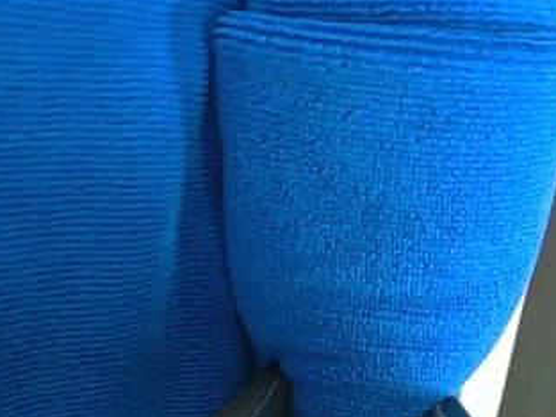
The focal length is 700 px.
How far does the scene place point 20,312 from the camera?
0.11 metres

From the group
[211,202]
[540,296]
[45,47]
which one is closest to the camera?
[45,47]

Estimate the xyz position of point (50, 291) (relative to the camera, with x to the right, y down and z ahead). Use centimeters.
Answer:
(-3.3, 1.3, 10.9)

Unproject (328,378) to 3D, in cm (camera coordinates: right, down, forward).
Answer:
(0.9, 2.9, 11.7)

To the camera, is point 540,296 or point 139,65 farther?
point 540,296

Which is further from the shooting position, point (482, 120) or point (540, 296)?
point (540, 296)

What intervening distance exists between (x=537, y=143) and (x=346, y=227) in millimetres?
34

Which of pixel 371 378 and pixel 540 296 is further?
pixel 540 296

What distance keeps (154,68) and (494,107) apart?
51 millimetres

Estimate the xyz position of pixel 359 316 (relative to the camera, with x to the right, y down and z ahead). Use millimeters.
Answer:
(13, 18, 113)

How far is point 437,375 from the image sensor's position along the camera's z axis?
11.7cm

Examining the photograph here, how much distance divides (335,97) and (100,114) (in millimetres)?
34

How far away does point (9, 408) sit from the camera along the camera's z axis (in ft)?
0.36

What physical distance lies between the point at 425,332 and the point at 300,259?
0.02 metres

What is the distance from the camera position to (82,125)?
0.348ft

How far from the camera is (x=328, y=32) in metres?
0.10

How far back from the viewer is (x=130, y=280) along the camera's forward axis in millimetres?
116

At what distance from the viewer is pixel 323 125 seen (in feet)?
0.35

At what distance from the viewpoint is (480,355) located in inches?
4.83

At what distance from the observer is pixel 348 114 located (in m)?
0.10

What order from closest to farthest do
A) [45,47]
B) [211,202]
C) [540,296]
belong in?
[45,47], [211,202], [540,296]

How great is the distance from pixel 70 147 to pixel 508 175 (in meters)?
0.07

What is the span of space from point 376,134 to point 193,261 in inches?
1.60
